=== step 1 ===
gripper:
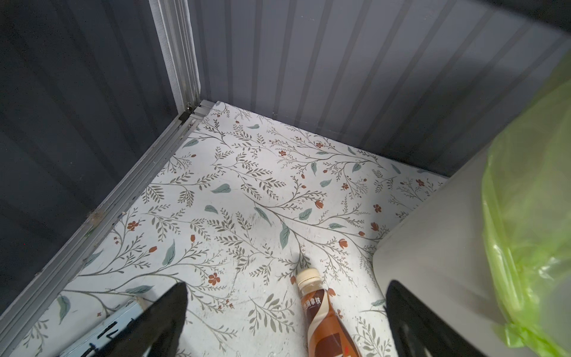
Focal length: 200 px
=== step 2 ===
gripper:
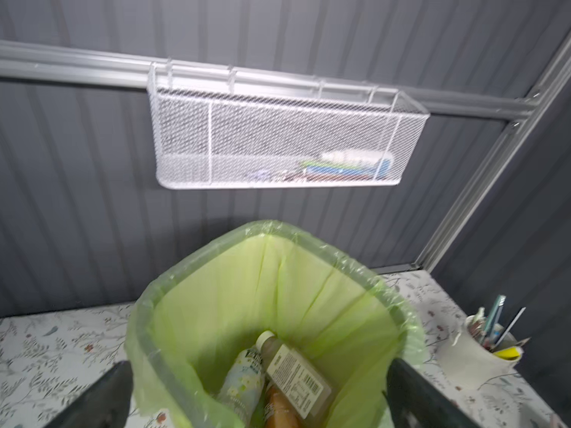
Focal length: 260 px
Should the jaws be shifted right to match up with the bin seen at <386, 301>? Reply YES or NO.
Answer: YES.
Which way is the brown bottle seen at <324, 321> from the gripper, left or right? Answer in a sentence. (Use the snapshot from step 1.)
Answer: I'm going with right.
